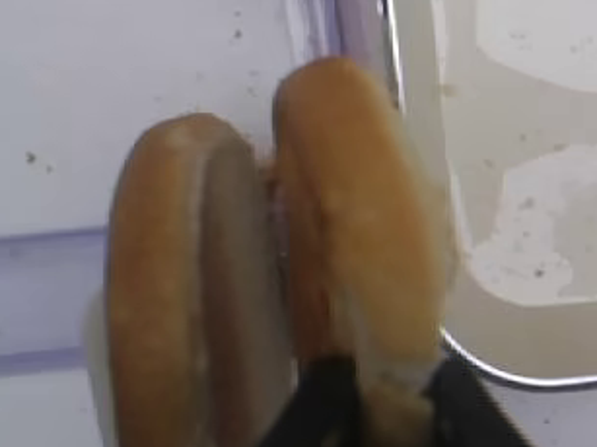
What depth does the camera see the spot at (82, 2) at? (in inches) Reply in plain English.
It's 8.6 in away.

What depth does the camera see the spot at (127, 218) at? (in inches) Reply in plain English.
It's 5.9 in away.

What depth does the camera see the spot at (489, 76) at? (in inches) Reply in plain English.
It's 8.3 in away.

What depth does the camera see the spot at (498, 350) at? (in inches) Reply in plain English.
It's 8.3 in away.

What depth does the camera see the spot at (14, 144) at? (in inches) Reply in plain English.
It's 9.1 in away.

